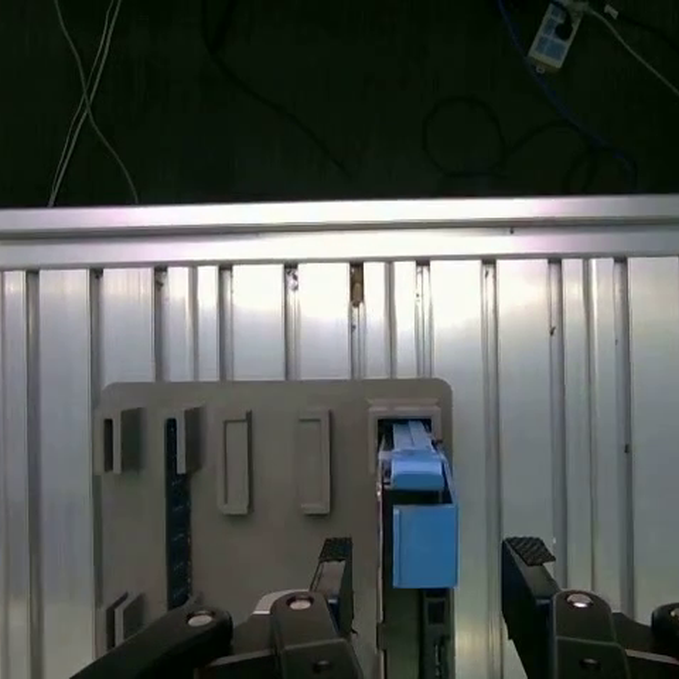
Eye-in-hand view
breadth of the blue block near (423,536) (cm): 2.0
